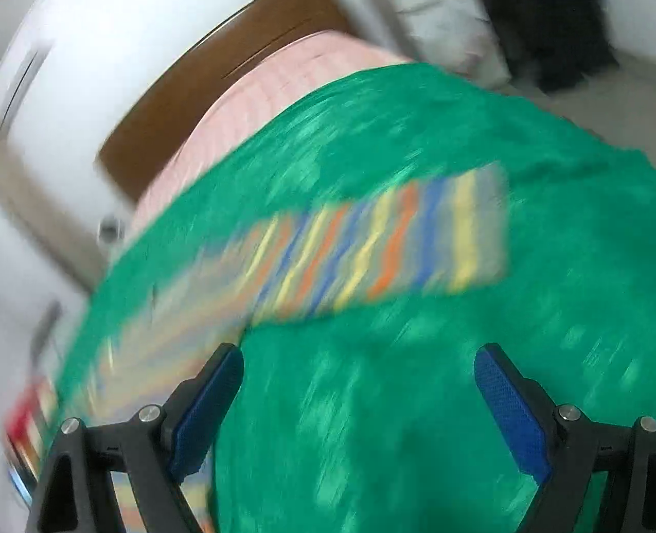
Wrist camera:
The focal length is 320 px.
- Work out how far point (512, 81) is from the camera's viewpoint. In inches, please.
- 50.6 in.
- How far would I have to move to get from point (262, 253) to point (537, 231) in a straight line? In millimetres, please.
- 278 mm.
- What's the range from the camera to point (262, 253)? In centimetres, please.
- 35.2 cm.
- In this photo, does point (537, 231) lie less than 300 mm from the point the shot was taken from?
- Yep.
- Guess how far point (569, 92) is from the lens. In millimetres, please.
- 1020 mm.
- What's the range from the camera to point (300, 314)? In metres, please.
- 0.253 m.
